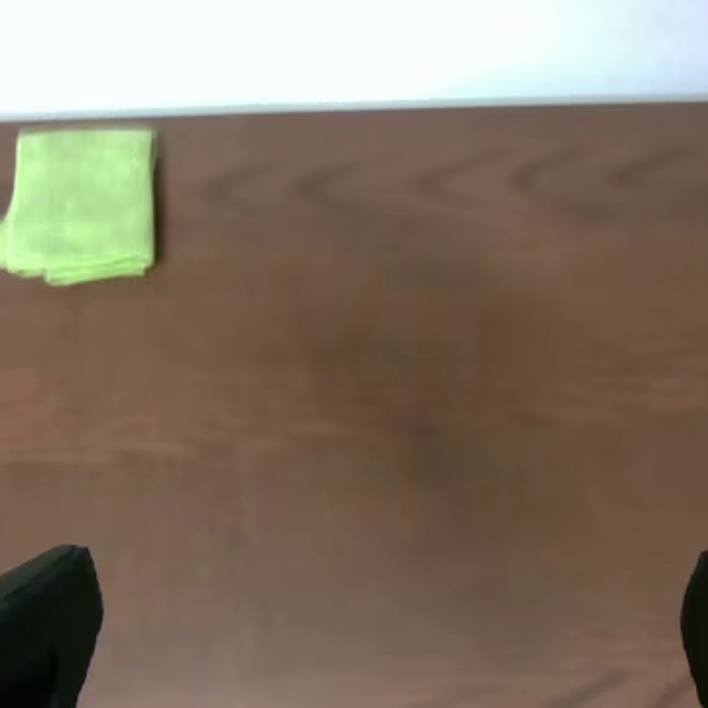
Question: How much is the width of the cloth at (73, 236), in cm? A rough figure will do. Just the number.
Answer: 12

